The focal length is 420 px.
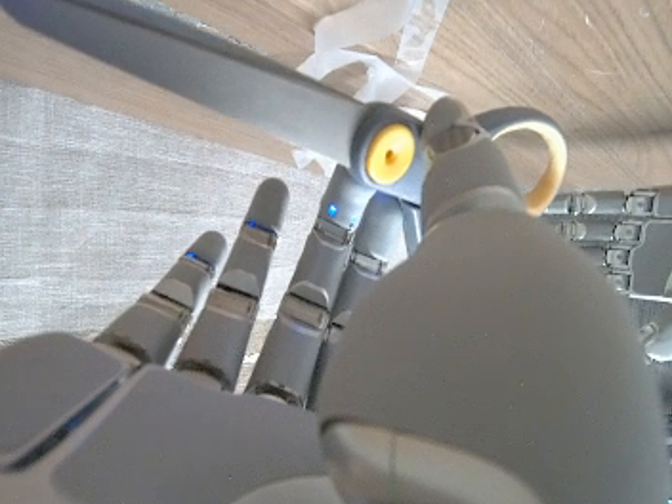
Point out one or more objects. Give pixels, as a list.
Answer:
- grey blades (172, 52)

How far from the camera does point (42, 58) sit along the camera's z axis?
365 millimetres

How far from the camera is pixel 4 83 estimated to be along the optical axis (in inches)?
16.81

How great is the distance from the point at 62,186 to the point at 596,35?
0.489 m

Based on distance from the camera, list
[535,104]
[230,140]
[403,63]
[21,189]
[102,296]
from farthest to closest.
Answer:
[230,140] → [102,296] → [21,189] → [535,104] → [403,63]

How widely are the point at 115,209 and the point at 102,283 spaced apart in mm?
81

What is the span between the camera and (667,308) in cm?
36.2

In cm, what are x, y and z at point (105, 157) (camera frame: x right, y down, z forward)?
(-26.1, -9.7, 49.0)

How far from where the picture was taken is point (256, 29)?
0.279 metres

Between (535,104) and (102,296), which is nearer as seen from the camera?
(535,104)

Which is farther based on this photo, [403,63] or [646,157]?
[646,157]

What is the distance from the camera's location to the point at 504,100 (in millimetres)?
341

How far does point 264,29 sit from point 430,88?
132 millimetres

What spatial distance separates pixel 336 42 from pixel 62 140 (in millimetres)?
344

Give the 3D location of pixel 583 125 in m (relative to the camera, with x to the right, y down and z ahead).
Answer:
(0.210, -0.098, 0.373)

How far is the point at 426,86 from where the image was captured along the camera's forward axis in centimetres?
33.5

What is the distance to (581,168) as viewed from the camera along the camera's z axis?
1.668ft

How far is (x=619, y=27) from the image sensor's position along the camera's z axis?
0.235 m
